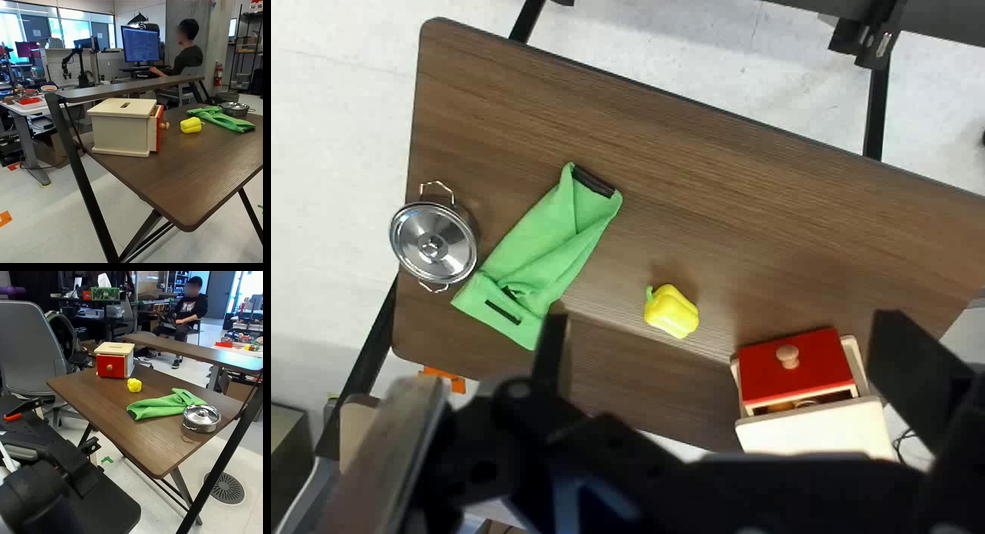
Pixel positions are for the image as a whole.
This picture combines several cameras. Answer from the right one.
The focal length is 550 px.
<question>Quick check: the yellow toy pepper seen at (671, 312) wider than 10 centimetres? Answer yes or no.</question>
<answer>no</answer>
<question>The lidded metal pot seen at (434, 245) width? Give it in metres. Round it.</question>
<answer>0.10 metres</answer>
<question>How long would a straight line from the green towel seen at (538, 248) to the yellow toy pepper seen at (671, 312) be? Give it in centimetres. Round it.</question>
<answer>17 centimetres</answer>
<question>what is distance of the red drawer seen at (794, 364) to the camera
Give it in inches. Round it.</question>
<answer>24 inches</answer>
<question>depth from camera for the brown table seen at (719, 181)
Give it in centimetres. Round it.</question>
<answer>57 centimetres</answer>
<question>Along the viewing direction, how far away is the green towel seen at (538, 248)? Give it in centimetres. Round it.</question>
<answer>62 centimetres</answer>
